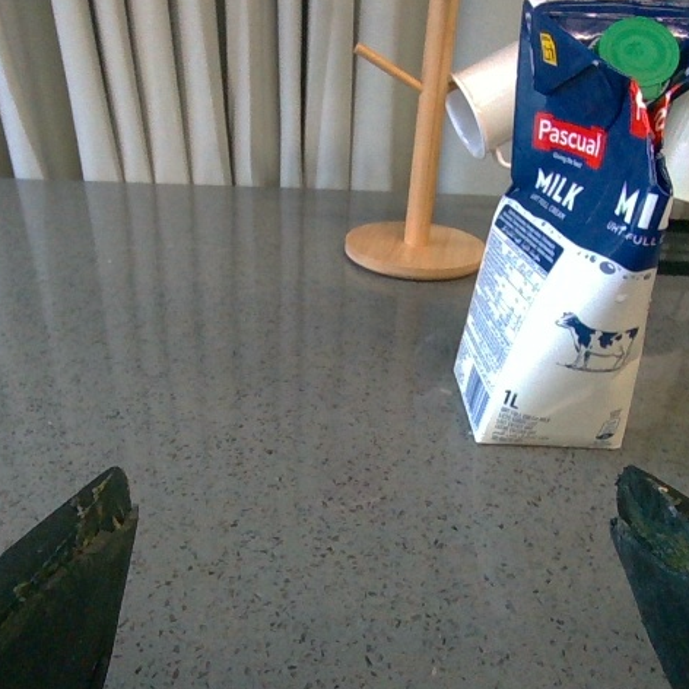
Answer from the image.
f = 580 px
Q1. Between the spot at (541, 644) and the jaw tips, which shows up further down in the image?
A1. The spot at (541, 644)

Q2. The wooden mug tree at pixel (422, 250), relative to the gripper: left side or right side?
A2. Right

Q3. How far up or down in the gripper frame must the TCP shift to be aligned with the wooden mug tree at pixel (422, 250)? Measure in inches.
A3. 4.2 in down

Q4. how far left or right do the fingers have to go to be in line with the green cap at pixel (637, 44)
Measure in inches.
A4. 4.5 in to the right

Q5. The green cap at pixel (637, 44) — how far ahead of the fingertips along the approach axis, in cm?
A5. Approximately 16.7 cm

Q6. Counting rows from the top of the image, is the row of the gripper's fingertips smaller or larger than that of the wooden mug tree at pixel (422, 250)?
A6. Larger

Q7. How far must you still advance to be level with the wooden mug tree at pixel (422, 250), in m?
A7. Approximately 0.407 m

